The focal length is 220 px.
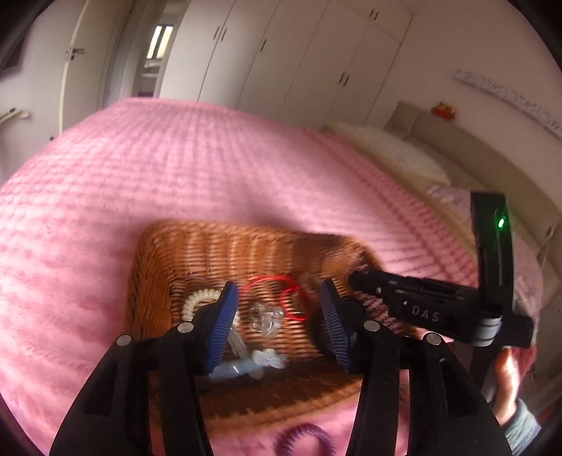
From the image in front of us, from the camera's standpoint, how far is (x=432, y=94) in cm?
126.0

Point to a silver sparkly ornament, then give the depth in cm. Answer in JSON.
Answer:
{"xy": [263, 317], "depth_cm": 19.2}

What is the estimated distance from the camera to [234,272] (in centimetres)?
24.1

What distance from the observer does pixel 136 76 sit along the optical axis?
218.0cm

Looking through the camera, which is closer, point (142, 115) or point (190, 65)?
point (142, 115)

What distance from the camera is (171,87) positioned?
4.351 feet

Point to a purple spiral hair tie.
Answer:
(306, 438)

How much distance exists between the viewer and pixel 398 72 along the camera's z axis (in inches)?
61.48

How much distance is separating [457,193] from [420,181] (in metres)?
0.19

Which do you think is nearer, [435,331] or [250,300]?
[435,331]

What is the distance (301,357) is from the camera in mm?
182

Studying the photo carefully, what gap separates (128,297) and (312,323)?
0.565ft

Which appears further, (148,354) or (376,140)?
(376,140)

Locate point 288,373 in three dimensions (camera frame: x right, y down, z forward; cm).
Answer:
(0.7, 12.5, 16.4)

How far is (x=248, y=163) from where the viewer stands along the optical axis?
51.4 cm

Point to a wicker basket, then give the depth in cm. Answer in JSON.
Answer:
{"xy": [211, 253], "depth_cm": 22.2}

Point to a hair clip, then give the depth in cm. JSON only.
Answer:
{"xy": [242, 365], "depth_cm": 15.0}

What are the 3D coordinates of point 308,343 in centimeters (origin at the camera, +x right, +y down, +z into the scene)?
(2.8, 11.1, 19.6)

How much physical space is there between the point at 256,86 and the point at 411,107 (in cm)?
133.5

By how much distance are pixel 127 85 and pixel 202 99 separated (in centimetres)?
216.5

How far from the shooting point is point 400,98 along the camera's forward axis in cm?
161.0
